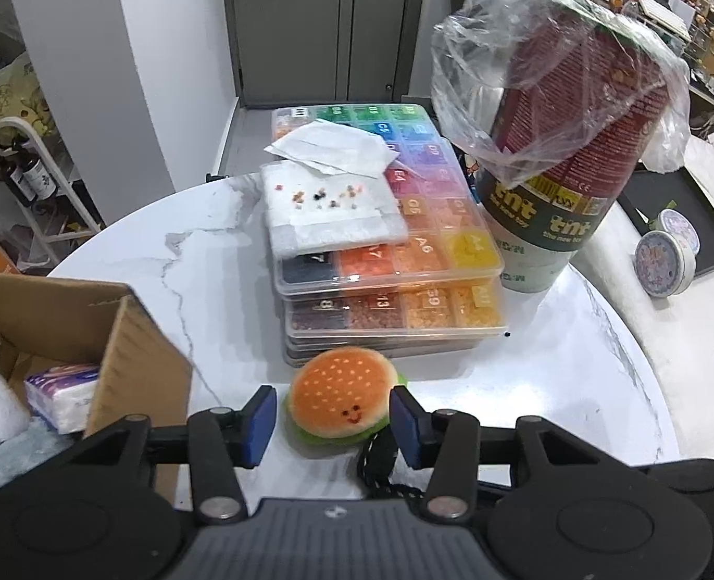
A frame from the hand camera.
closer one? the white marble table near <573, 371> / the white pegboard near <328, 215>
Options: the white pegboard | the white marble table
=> the white pegboard
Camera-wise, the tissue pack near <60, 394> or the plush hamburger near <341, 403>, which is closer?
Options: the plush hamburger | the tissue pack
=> the tissue pack
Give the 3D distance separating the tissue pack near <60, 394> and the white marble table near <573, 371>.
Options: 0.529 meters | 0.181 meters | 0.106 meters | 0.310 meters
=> 0.310 meters
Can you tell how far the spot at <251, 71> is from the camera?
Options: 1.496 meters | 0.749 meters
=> 1.496 meters
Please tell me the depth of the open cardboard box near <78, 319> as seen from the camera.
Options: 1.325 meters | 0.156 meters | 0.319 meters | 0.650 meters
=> 0.156 meters
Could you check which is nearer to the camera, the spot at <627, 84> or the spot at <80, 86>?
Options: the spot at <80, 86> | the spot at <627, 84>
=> the spot at <627, 84>
